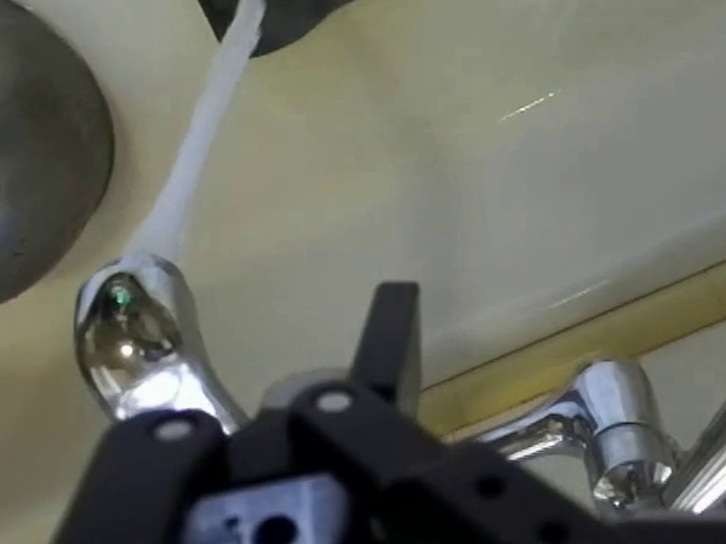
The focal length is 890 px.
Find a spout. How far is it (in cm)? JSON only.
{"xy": [144, 364], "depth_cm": 21.0}
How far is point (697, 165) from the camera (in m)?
0.508
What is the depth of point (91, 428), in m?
0.577
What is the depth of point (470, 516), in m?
0.086
